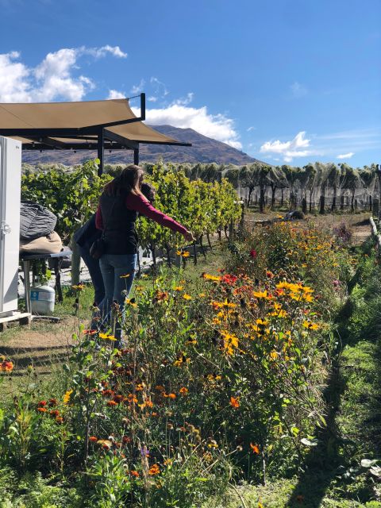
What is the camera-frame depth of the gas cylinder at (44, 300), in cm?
614.5
